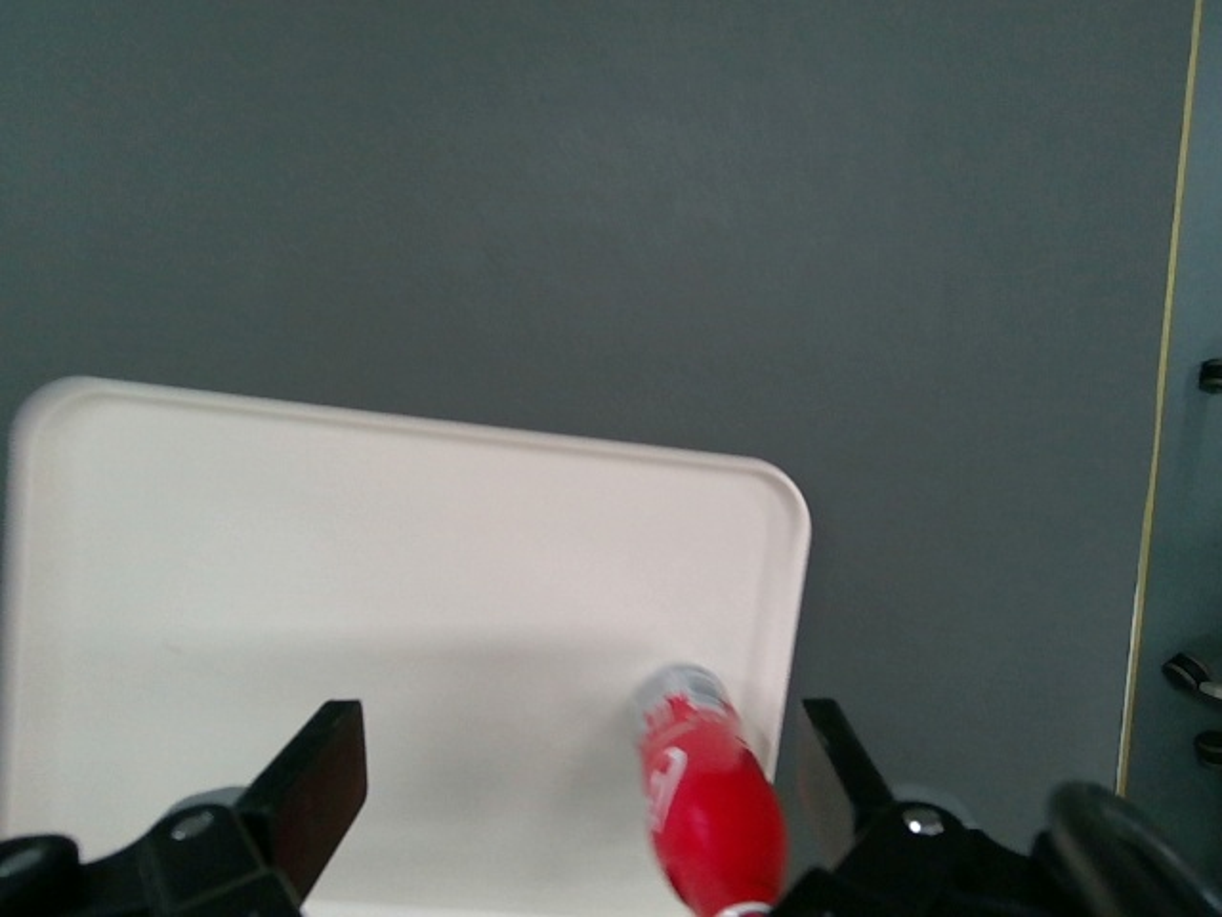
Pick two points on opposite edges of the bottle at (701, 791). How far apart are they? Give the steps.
Real span: about 4.4 cm
Edges: (649, 799), (768, 782)
Span in the image = sqrt((768 - 649)^2 + (799 - 782)^2) = 120 px
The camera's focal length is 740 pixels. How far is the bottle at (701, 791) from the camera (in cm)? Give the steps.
Depth = focal length * real span / span in the image = 740 * 4.4 / 120 = 27.1 cm
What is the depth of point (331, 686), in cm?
34.5
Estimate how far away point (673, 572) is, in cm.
35.5
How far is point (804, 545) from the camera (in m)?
0.36
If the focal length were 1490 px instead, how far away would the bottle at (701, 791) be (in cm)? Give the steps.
Depth = focal length * real span / span in the image = 1490 * 4.4 / 120 = 54.6 cm
